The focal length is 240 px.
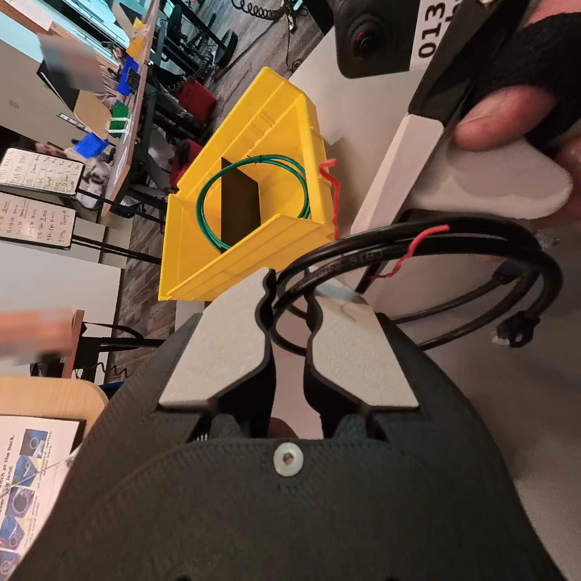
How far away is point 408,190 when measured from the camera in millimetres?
90

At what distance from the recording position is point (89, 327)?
3726mm

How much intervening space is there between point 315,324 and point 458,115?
0.093 m

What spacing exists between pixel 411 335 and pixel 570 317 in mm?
95

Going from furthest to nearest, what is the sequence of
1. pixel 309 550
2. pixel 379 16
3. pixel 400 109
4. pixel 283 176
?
pixel 283 176 → pixel 400 109 → pixel 379 16 → pixel 309 550

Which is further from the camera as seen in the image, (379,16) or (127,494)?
(379,16)

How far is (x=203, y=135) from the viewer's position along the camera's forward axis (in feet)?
9.431

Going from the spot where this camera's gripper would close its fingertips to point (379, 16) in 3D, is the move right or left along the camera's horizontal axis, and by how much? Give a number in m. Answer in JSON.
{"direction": "right", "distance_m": 0.049}

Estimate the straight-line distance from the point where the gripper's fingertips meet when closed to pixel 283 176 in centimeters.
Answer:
29.4

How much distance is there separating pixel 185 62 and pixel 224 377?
4457 mm

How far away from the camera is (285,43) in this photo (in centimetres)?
194.8

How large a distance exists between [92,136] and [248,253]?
296.4cm

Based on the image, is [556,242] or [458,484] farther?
[556,242]

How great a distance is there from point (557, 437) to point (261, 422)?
0.760ft

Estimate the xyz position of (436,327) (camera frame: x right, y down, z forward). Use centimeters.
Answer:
(12.1, 3.1, 20.2)

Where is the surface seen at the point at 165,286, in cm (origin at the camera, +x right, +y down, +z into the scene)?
(-20.4, -0.7, 39.7)

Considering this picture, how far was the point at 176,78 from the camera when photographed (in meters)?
3.222

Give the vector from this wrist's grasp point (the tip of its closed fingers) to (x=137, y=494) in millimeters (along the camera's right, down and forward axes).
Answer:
(-28, 48, -98)

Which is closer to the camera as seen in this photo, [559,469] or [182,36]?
[559,469]

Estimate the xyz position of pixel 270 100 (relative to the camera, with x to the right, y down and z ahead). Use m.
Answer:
(-0.025, -0.241, 0.309)

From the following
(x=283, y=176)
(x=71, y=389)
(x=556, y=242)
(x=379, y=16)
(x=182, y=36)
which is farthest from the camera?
(x=182, y=36)

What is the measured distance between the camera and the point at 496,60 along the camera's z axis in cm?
7.8

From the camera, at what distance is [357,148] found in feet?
0.976

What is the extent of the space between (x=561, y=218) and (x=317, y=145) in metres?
0.247

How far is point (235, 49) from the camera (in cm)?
269.7

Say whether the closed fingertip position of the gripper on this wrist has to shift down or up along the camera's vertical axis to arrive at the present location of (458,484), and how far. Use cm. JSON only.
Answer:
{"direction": "down", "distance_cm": 4.9}

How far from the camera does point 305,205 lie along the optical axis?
311mm
